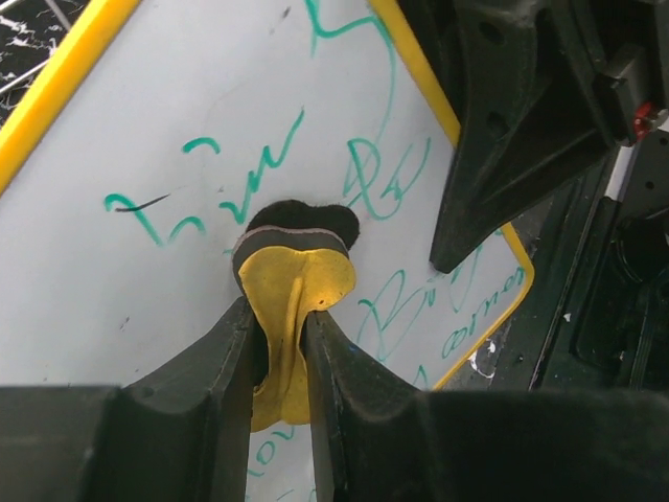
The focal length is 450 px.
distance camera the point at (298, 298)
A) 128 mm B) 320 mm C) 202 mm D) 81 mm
A
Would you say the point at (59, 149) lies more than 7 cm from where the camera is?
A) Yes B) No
A
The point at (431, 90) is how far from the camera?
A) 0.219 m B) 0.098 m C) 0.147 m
C
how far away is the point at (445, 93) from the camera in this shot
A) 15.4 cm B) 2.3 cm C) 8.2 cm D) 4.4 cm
A
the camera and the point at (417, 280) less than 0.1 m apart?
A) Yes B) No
B
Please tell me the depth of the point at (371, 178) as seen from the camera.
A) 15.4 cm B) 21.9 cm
A
